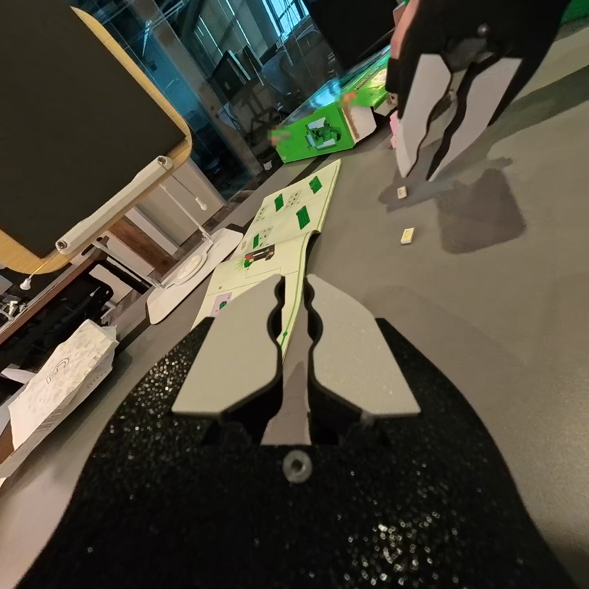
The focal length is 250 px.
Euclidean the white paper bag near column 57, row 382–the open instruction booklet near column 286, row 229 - 402 mm
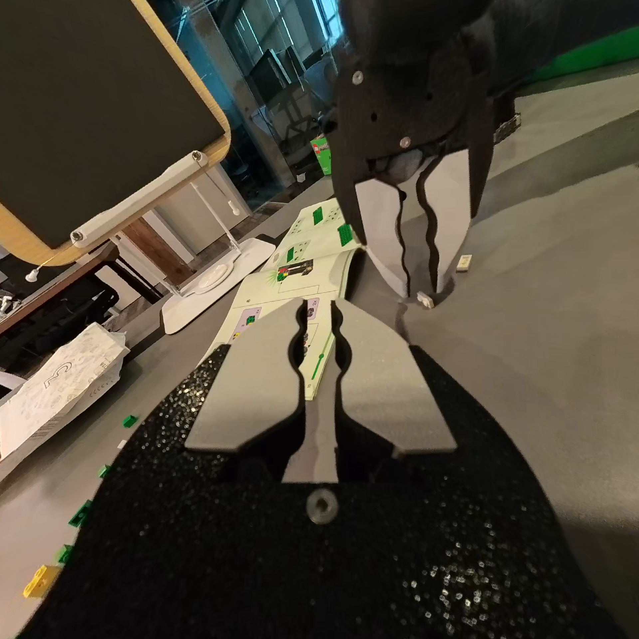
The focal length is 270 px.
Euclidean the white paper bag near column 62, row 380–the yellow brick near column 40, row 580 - 239 mm
